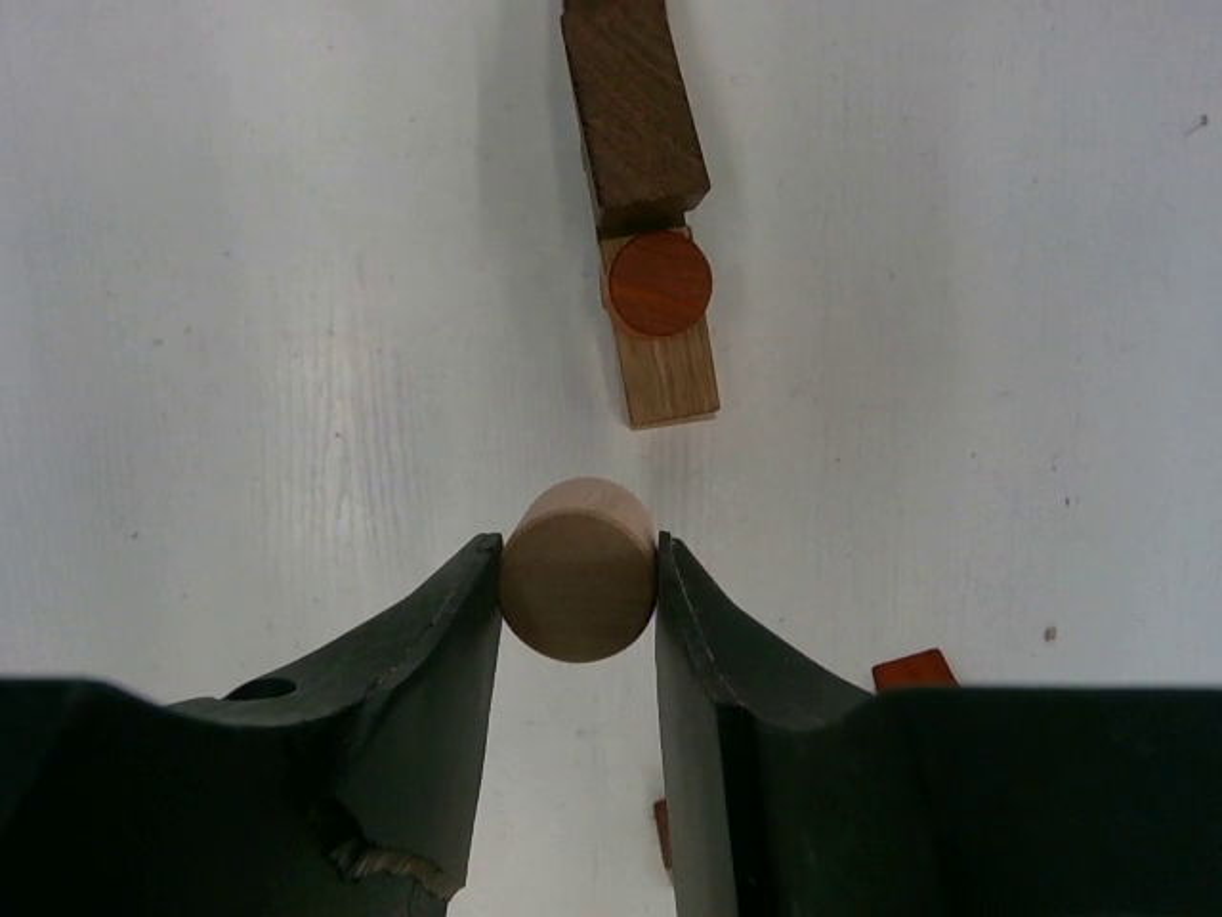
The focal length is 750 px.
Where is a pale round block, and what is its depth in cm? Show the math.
Position in the image: (579, 562)
Edges: (578, 480), (578, 661)
Span in pixels = 661 - 480 = 181 px
Real span ~ 3.5 cm
Distance from the camera = focal length * real span / span in pixels = 750 * 3.5 / 181 = 14.5 cm
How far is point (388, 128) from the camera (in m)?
0.267
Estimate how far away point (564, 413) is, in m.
0.285
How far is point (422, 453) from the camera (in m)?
0.284
